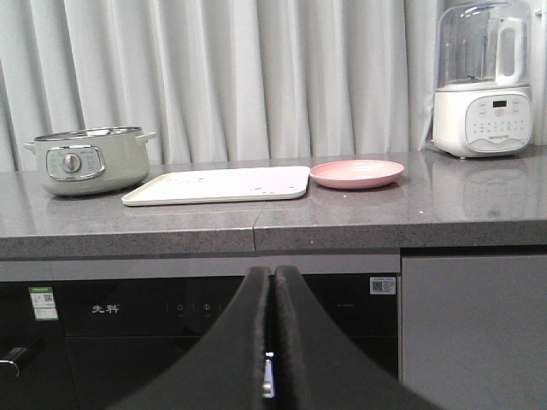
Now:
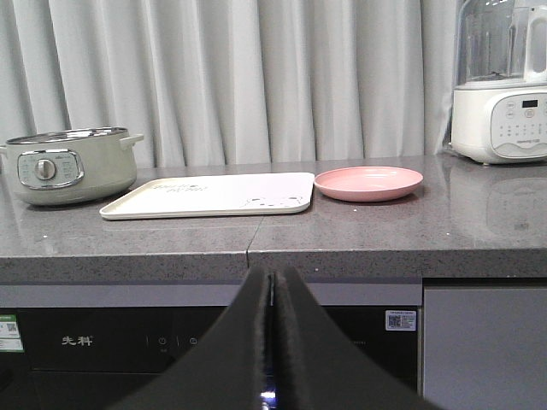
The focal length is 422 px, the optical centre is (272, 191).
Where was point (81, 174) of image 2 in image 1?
[103, 167]
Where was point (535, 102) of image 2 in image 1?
[504, 102]
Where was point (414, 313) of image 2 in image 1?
[393, 279]
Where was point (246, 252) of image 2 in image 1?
[252, 228]
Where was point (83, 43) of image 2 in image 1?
[97, 50]
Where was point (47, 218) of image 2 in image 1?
[73, 206]
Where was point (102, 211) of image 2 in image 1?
[123, 198]
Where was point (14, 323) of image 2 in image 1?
[50, 294]
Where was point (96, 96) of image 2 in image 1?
[108, 99]
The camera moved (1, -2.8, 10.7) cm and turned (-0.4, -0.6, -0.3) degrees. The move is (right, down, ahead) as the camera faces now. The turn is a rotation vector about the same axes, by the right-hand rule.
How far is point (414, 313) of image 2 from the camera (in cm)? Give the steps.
Same point in image 1: (393, 279)
Lens distortion: small
Corrected for the turn = (393, 279) rotated by (0.4, 0.6, 0.3) degrees = (397, 277)
Parallax in y = 277 − 313 = -36 px
Pixels from centre = 277 − 191 = 86 px
Depth = (focal length × move down − pixels from centre × move ahead) / parallax = (422 × (-2.8) − 86 × 10.7) / (-36) = (-1181.6 − 920.2) / (-36) = -2101.8 / (-36) = 58.4 cm
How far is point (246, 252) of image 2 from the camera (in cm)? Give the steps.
Same point in image 1: (252, 228)
Lens distortion: small
Corrected for the turn = (252, 228) rotated by (0.4, 0.6, 0.3) degrees = (256, 225)
Parallax in y = 225 − 252 = -27 px
Pixels from centre = 225 − 191 = 34 px
Depth = (focal length × move down − pixels from centre × move ahead) / parallax = (422 × (-2.8) − 34 × 10.7) / (-27) = (-1181.6 − 363.8) / (-27) = -1545.4 / (-27) = 57.2 cm
